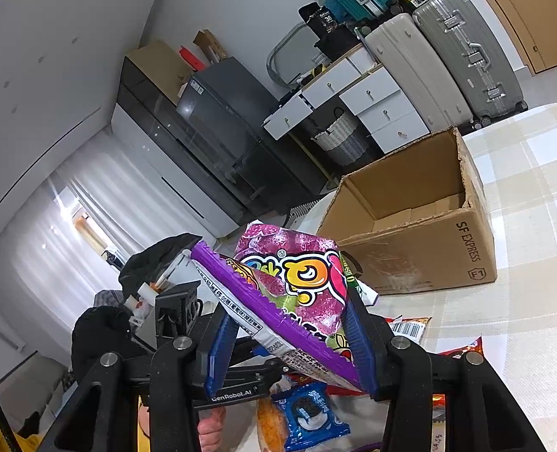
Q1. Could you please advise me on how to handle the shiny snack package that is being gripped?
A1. Hold it gently but securely, so that the wrapper doesn't get crushed or torn.

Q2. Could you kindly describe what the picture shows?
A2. A black gripper holds a colourful, shiny package over a light surface with other packets and an open cardboard box, while the room behind appears tilted.

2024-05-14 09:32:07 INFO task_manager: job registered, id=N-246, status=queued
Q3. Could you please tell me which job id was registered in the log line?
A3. The registered job id is N-246.

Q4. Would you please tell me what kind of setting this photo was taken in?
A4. It was taken indoors, in a room with furniture, drawers and curtains.

Q5. From where the camera sits, does the spot at pixel (375, 155) lie nearer than the point seen at (295, 288)?
A5. no

Q6. For this image, is the spot at pixel (328, 130) less than 0.7 m away from the camera?
A6. no

